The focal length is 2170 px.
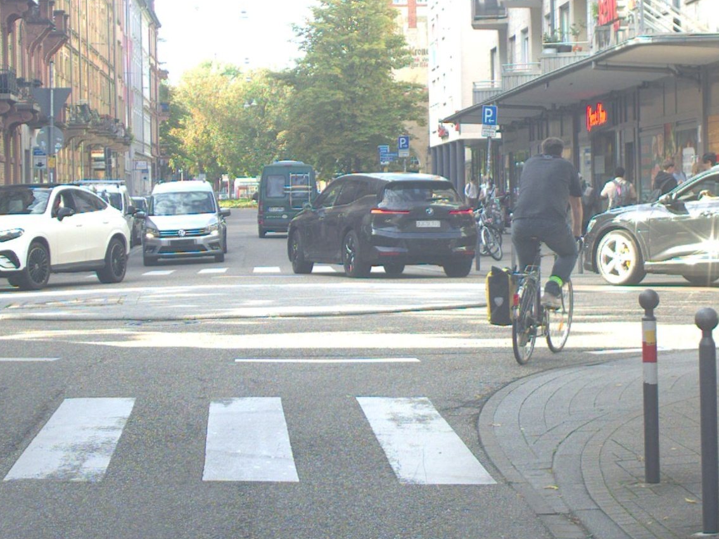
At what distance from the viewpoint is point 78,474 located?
445 inches

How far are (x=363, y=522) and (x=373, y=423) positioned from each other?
3.85m

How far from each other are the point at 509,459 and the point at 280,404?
2.83 meters

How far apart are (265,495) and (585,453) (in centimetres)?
226

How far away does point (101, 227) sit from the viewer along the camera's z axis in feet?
111

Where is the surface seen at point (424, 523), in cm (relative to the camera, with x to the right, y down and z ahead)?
(29, 115, 990)

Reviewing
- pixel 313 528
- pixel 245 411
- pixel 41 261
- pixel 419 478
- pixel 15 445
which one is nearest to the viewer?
pixel 313 528

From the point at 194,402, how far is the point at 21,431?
1903 mm

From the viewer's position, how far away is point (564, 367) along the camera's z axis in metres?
17.4

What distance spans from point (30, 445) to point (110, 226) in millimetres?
21976

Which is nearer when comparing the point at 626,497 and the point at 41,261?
the point at 626,497

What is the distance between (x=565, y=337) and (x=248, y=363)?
2574mm

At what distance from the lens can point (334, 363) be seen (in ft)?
58.3

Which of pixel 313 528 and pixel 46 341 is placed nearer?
pixel 313 528

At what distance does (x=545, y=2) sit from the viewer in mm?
59142

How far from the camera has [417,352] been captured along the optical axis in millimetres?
18735

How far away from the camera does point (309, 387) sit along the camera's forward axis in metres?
15.8

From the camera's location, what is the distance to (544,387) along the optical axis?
15.9m

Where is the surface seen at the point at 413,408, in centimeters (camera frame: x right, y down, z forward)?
(36, 92, 1447)

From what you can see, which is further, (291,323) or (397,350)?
(291,323)

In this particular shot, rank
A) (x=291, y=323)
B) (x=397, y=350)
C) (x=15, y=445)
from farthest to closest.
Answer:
(x=291, y=323)
(x=397, y=350)
(x=15, y=445)

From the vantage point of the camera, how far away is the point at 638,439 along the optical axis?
12405mm

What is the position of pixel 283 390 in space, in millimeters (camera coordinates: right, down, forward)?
(-548, 861, 15592)
